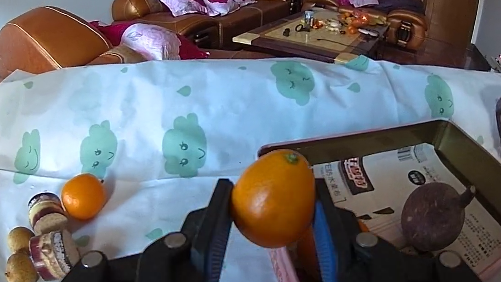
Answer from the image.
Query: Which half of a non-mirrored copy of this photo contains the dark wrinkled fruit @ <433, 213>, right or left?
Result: right
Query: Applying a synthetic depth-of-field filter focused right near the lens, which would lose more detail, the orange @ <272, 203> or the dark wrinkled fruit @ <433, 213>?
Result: the dark wrinkled fruit
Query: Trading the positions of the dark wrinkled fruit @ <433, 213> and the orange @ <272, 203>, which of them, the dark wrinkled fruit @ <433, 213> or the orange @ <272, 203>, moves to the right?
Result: the orange
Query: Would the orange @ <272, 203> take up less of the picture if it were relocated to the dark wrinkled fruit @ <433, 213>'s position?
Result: yes
